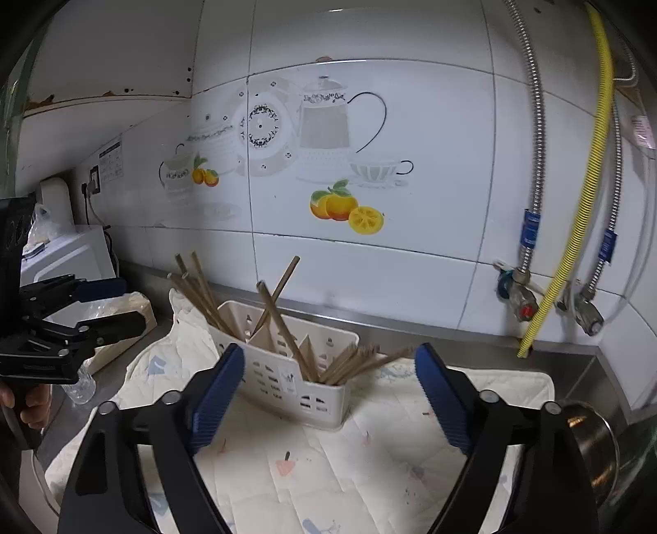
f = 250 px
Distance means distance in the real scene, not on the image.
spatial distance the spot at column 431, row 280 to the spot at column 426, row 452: 24 centimetres
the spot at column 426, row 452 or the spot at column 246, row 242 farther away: the spot at column 246, row 242
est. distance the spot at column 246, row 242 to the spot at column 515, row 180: 40 centimetres
